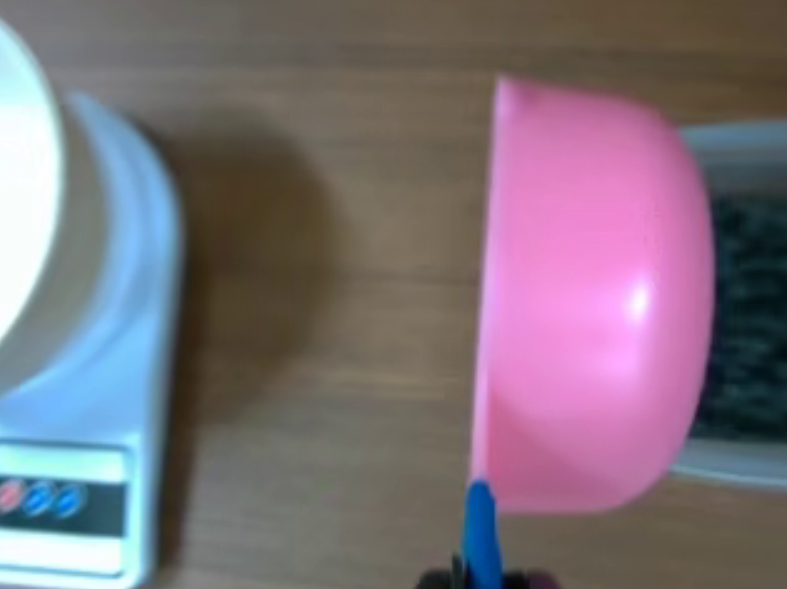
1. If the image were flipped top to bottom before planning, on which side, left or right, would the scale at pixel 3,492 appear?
left
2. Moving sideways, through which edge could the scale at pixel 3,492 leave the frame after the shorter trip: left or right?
left
